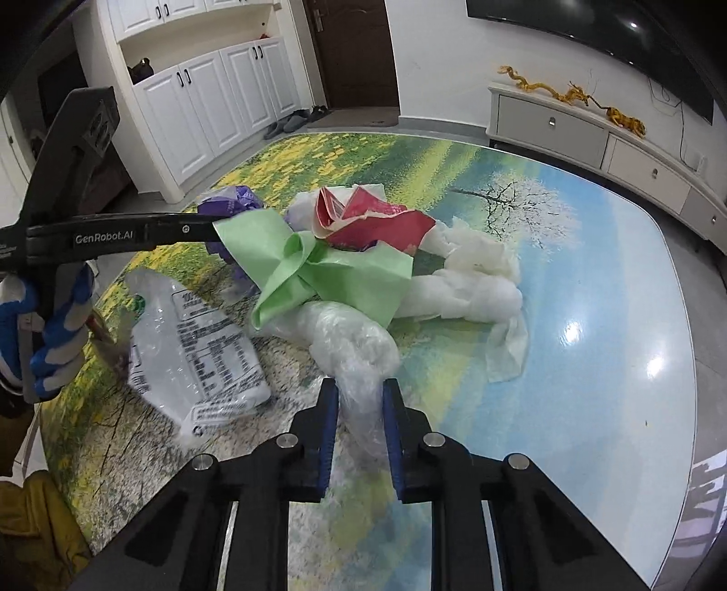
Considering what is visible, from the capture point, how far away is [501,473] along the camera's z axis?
0.208 ft

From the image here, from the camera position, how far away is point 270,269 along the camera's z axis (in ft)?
0.436

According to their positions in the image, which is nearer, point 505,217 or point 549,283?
point 549,283

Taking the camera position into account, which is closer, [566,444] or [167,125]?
[566,444]

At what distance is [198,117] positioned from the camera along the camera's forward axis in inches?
50.66

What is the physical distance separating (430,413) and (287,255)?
4.02 inches

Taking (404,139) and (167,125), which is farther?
(167,125)

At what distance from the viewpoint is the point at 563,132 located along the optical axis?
84.0cm

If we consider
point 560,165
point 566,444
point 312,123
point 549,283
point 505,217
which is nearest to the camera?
point 566,444

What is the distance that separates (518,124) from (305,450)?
1.527m

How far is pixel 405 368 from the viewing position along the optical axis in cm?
13.8

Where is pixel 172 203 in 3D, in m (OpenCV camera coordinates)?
(-1.269, -0.775, 1.486)

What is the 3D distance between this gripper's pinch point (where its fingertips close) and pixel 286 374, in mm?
45

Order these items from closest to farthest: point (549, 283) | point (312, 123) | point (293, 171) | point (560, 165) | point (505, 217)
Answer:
point (549, 283) < point (505, 217) < point (293, 171) < point (560, 165) < point (312, 123)

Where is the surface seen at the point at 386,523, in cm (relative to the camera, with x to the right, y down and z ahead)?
(1.2, 8.9, 9.7)

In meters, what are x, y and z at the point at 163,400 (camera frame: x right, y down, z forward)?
(-0.097, 0.041, 0.110)

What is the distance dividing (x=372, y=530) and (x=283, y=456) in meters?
0.066

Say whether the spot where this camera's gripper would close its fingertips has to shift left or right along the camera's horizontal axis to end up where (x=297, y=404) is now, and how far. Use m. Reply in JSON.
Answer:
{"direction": "left", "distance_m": 0.032}

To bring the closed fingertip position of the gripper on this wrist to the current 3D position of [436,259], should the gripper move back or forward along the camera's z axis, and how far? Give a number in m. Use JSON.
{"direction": "forward", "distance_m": 0.047}

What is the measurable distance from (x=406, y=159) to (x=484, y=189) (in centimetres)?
9.9

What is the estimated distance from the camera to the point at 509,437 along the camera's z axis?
4.27 inches

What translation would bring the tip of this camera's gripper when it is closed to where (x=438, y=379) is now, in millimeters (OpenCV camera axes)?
(38, -6, 3)

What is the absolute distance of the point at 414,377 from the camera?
0.443 ft

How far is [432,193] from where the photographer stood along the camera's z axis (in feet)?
0.733

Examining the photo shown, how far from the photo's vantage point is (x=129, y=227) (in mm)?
101

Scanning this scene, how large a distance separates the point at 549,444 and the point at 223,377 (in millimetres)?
166

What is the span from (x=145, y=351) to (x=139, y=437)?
0.245ft
